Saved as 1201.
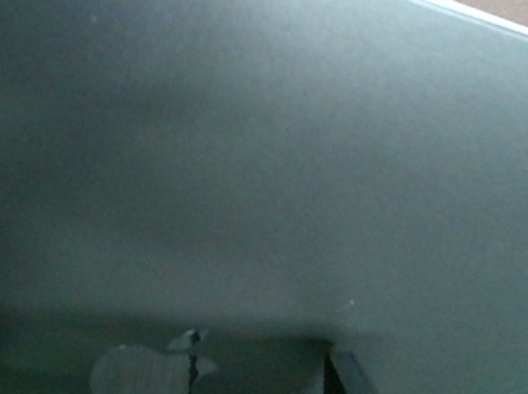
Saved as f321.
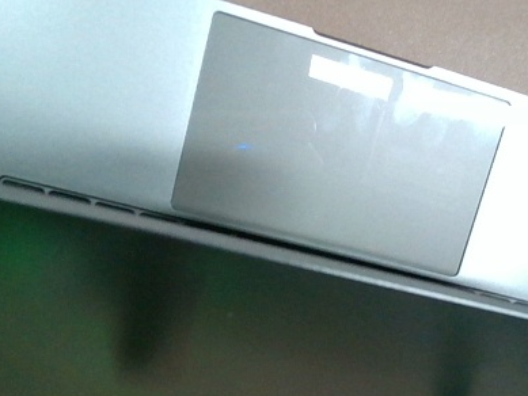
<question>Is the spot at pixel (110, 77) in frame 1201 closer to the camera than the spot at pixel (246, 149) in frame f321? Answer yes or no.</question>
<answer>Yes.</answer>
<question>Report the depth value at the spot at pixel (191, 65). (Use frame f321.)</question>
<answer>22.5 cm.</answer>
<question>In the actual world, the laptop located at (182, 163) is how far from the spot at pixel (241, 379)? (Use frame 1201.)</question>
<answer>6.5 cm.</answer>
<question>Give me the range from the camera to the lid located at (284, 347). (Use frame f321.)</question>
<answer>11.0 cm.</answer>
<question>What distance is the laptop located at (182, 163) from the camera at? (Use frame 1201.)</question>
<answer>13.2 cm.</answer>
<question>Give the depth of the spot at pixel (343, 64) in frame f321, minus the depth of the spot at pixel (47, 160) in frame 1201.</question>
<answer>10.2 cm.</answer>
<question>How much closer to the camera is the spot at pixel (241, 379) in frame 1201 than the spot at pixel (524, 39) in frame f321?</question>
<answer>7.0 cm.</answer>
